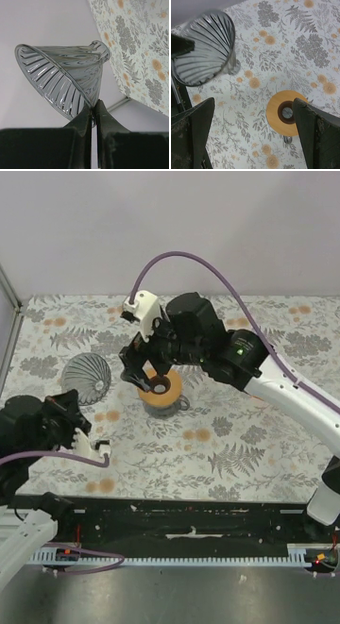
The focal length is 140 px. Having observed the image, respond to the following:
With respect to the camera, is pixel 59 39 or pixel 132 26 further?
pixel 59 39

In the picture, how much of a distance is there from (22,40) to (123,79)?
50.3cm

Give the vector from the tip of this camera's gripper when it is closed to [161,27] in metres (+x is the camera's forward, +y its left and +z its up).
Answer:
(0.198, -0.193, 0.170)

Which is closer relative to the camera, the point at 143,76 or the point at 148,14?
the point at 148,14

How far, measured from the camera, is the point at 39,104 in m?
0.697

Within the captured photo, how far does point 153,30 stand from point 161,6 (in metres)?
0.067

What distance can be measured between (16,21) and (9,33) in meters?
0.059

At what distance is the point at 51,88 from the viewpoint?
193mm

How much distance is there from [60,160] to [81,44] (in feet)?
2.296

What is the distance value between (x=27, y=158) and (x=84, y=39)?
0.705m

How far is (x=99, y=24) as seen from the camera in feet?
2.137

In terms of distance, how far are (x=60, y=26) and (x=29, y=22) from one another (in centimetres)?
13.1

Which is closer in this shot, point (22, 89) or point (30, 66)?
point (30, 66)

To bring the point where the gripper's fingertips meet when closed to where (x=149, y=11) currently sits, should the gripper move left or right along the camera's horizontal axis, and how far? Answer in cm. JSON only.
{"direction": "right", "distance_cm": 16.4}

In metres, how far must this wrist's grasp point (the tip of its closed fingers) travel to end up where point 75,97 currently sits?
0.044

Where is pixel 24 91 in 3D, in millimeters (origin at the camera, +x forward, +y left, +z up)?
(665, 279, -32)

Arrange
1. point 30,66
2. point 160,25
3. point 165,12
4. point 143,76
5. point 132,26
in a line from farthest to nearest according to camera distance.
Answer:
point 143,76, point 132,26, point 160,25, point 165,12, point 30,66

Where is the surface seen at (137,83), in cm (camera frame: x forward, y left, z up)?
(59.1, -23.4, 0.6)

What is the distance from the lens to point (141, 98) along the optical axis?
2.042ft

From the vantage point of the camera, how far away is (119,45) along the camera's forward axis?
22.86 inches

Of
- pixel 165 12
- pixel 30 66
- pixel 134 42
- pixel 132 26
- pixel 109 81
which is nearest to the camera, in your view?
pixel 30 66

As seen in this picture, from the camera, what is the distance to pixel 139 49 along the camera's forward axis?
0.469 m

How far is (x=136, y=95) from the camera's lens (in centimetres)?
65.5

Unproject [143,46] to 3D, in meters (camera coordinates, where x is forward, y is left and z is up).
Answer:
(0.443, -0.198, 0.127)

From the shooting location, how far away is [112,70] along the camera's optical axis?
77.5 centimetres

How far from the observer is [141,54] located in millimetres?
476

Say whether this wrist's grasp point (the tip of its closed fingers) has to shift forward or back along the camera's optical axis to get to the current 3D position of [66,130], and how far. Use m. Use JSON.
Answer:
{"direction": "back", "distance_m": 0.115}
